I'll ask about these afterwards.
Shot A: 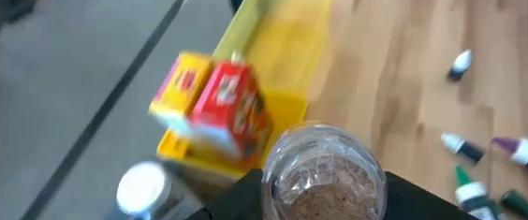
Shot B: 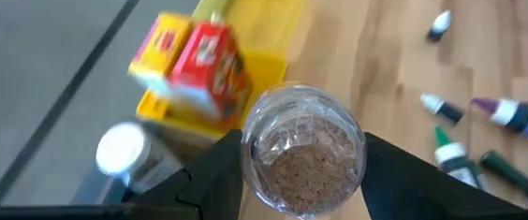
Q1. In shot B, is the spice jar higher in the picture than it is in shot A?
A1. Yes.

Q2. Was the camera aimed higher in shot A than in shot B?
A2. Yes.

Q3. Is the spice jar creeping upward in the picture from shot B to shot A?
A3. No.

